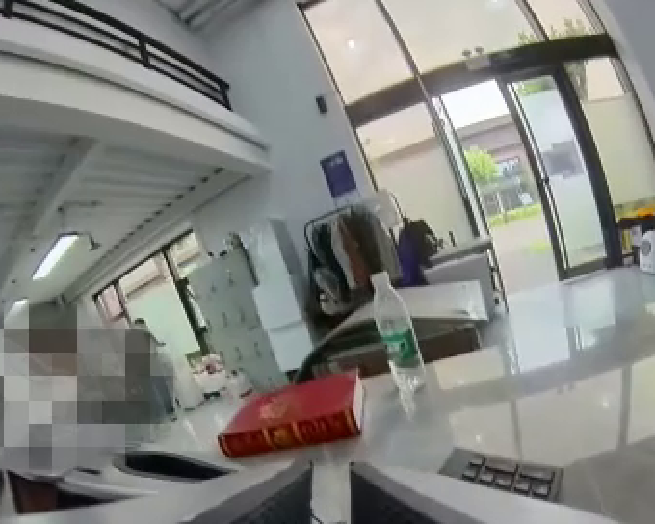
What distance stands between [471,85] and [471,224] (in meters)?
1.634

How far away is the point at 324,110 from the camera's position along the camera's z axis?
3.244 metres

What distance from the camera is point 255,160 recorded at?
3.234 m

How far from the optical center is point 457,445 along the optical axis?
12.39 inches

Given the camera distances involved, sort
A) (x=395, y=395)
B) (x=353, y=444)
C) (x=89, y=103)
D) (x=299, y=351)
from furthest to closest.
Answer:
(x=299, y=351) → (x=89, y=103) → (x=395, y=395) → (x=353, y=444)

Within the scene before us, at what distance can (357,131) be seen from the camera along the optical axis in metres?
3.423

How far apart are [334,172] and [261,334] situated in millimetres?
2001

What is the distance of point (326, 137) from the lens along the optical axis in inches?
128.80

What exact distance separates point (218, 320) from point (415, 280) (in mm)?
2326

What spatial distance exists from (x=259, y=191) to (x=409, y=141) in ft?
6.079

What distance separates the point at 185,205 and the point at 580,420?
4305 millimetres

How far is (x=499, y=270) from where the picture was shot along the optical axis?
2.911 m

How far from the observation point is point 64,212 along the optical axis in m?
2.562

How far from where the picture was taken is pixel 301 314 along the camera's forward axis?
2.974m

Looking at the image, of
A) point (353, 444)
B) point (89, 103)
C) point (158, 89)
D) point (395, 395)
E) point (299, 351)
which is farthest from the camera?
point (299, 351)

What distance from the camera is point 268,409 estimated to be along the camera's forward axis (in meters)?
0.518

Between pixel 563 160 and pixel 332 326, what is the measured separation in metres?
3.245

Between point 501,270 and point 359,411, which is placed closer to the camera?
point 359,411

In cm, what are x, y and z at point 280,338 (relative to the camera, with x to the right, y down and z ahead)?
(-51.9, 82.0, 307.3)

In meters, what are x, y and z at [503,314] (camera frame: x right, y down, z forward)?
(1.711, 0.461, 2.538)

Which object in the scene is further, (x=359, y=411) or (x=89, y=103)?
(x=89, y=103)

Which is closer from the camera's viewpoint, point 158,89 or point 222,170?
point 158,89

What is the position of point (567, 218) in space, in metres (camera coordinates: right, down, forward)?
(2.686, -0.598, 2.796)
